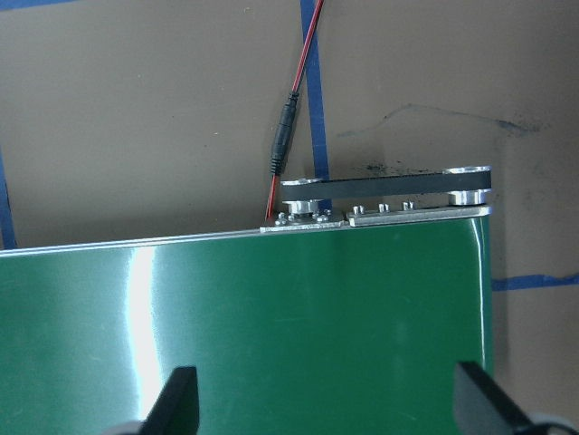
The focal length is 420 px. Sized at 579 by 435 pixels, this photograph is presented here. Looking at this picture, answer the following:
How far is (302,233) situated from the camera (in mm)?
238

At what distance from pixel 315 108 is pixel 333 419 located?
0.667 feet

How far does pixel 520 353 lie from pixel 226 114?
0.280m

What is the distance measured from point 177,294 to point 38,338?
93mm

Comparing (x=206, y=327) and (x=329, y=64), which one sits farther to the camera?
(x=329, y=64)

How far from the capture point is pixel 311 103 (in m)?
0.296

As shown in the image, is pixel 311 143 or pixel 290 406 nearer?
pixel 290 406

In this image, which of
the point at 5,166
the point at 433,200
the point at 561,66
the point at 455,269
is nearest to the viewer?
the point at 455,269

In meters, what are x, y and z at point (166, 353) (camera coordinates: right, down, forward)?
(-0.076, 0.083, 0.253)

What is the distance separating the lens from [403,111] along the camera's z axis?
294mm

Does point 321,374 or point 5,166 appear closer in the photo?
point 321,374

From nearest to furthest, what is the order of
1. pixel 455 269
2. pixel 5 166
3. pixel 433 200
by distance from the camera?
pixel 455 269 → pixel 433 200 → pixel 5 166

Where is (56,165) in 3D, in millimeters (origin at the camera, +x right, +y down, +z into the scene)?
(-175, -38, 309)

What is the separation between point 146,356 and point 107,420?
1.97 inches

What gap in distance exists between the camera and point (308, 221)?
0.816 ft

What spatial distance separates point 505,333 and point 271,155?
0.217 m

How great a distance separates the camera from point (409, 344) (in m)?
0.244

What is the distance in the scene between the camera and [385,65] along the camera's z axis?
291 millimetres

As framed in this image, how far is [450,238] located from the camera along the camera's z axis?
0.771 feet

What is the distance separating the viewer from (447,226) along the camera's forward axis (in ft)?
0.767

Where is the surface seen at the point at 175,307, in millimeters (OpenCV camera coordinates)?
(-70, 54, 249)

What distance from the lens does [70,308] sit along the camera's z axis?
0.253 metres

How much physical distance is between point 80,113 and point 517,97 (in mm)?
311
